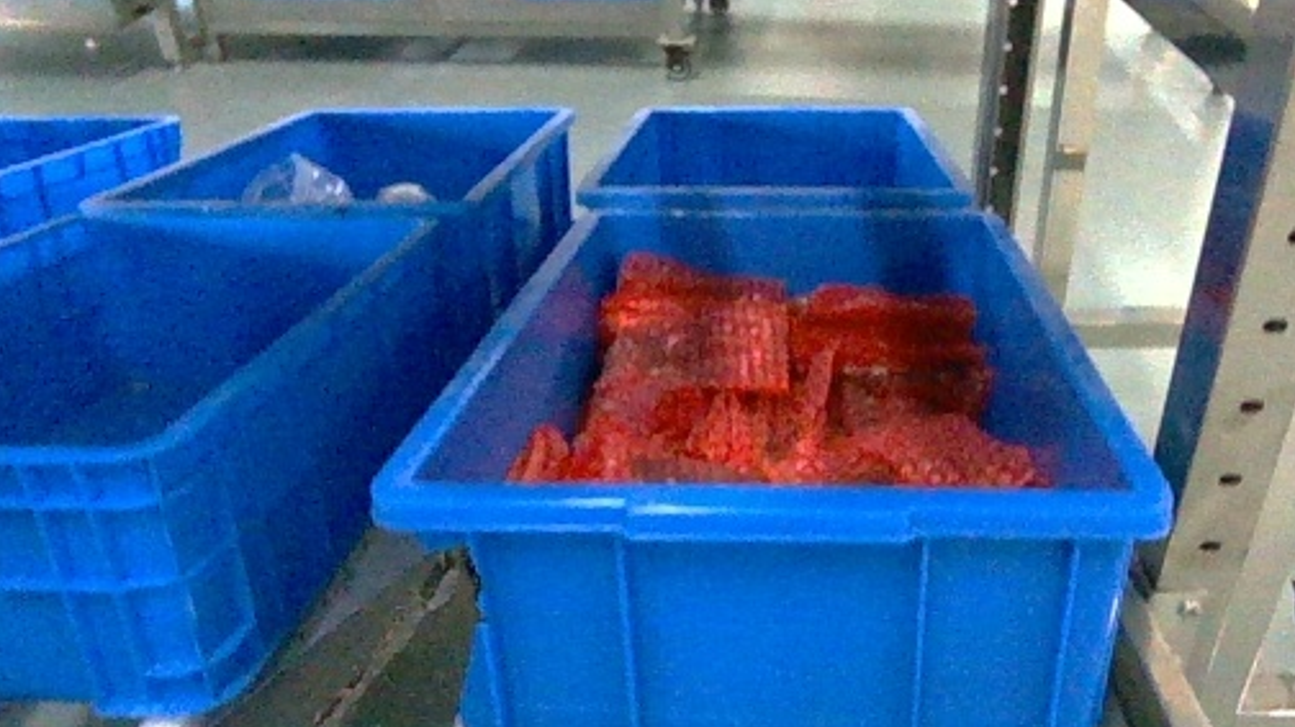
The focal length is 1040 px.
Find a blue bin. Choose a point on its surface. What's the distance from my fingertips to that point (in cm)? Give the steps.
Where the fingertips would meet: pixel (882, 580), depth ≈ 10.1 cm
Blue bin: pixel (702, 157), depth ≈ 130.1 cm
Ahead = object depth - fingertip depth = 130.1 - 10.1 = 120.0 cm
Right of the fingertips ≈ -11.9 cm
Down from the fingertips ≈ -26.1 cm
Straight-line distance = √(ahead² + right² + down²) = √(120.0² + (-11.9)² + (-26.1)²) = 123.4 cm
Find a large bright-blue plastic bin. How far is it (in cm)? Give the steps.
Position in the image: (666, 625)
Edge pixels: (376, 486), (1165, 486)
Span in the image = 1165 - 376 = 789 px
Actual span ≈ 34.4 cm
Depth = focal length · actual span / span in the image = 1040 · 34.4 / 789 = 45.3 cm
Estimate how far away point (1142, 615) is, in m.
0.606
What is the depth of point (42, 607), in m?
0.518
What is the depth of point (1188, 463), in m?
0.573
